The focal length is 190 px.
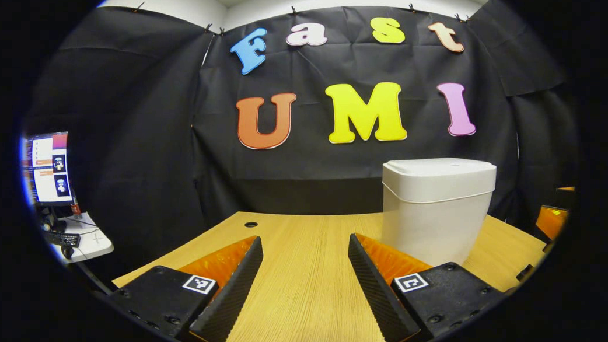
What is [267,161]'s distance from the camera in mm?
755

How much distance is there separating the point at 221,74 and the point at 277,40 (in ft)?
1.14

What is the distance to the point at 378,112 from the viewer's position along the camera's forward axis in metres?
0.68

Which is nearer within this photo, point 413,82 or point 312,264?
point 312,264

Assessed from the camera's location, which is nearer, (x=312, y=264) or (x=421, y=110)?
(x=312, y=264)

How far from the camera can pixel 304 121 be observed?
735 millimetres

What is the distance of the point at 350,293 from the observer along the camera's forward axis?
27.8cm

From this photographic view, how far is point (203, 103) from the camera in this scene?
0.76 meters

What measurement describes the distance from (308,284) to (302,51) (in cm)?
98.2

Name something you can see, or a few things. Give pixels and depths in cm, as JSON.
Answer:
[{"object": "wooden desk", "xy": [304, 273], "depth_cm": 35.9}]

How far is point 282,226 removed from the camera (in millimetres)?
620

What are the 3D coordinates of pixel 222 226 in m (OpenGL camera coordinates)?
(-0.293, -0.231, -0.603)

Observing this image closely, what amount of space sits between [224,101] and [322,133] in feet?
1.62

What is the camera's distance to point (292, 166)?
733 mm

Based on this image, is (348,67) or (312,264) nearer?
(312,264)

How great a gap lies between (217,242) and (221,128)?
55.2cm

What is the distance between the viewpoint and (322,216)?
69.6cm

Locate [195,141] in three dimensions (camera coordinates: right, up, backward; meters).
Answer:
(-0.514, 0.151, -0.768)
